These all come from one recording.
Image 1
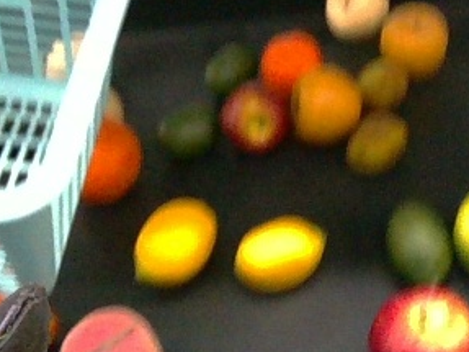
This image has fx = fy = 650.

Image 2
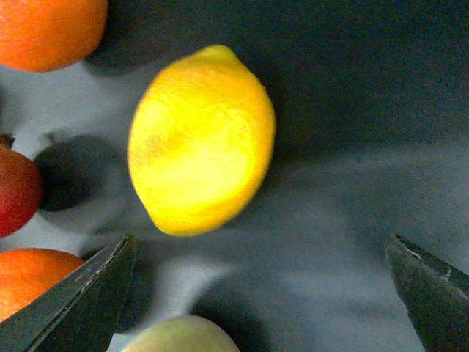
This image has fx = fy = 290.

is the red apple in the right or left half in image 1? right
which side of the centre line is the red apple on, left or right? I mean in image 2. left
